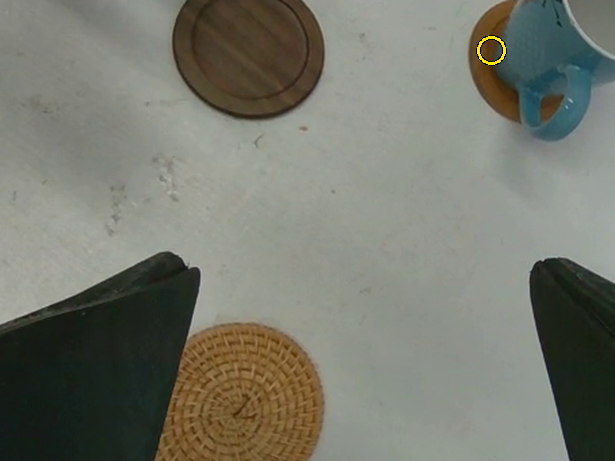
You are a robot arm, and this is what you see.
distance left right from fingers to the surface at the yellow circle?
It's 86mm to the right.

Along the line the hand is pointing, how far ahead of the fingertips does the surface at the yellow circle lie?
Approximately 257mm.

